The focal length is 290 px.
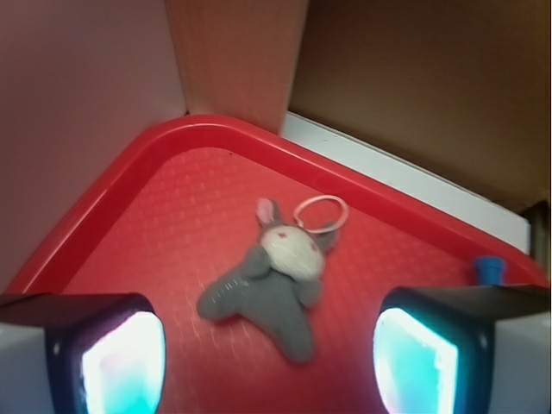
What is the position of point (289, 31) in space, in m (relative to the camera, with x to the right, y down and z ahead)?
(0.013, -0.085, 0.131)

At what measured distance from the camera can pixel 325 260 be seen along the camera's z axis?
0.569 ft

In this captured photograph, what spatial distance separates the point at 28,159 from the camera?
0.127 metres

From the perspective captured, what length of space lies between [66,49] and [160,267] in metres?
0.119

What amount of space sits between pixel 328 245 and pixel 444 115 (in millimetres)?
117

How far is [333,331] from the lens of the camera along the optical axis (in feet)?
0.511

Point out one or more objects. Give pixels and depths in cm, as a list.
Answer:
- gray animal (272, 290): 13.3 cm

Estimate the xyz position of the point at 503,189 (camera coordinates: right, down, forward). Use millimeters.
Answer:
(183, -17, 202)

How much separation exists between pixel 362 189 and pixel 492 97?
3.73 inches

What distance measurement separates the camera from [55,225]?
0.506 feet

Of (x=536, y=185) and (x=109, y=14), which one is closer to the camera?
(x=109, y=14)

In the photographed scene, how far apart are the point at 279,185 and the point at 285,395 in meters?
0.123

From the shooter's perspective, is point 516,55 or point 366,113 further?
point 366,113

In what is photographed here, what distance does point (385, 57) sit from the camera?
0.168m

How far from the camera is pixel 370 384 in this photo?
0.476ft

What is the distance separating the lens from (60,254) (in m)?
0.150

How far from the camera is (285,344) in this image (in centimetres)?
13.2
